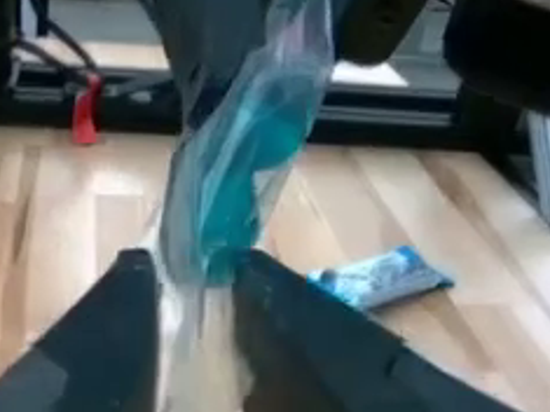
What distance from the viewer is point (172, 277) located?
111 millimetres

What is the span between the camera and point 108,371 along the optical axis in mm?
69

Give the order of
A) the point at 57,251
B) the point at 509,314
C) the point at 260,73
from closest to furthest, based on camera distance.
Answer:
1. the point at 260,73
2. the point at 57,251
3. the point at 509,314

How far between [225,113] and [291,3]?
2.4 cm

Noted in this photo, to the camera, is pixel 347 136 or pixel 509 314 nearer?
pixel 509 314

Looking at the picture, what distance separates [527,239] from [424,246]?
6.8cm

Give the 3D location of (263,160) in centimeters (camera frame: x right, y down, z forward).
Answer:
(-0.2, -0.7, 11.3)

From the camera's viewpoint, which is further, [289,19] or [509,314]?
[509,314]

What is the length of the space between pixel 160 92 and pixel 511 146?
0.246 metres

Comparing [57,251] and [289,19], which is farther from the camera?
[57,251]

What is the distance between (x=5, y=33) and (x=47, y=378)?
0.449 metres

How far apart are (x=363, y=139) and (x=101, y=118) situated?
183 millimetres

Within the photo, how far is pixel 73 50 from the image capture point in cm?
55.5

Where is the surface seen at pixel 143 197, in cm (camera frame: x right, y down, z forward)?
(-7.6, -0.5, 43.2)

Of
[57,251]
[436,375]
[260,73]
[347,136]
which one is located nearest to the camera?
[436,375]

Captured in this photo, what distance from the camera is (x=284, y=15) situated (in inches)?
4.77

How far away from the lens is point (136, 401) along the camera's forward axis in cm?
6.9

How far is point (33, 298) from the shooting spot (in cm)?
33.6

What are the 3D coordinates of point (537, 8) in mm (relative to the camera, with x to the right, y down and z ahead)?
(64, -50, 201)

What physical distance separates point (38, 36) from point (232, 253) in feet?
1.652

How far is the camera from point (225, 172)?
11.0 centimetres

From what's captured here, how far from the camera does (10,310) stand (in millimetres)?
326

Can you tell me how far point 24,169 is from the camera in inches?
17.01
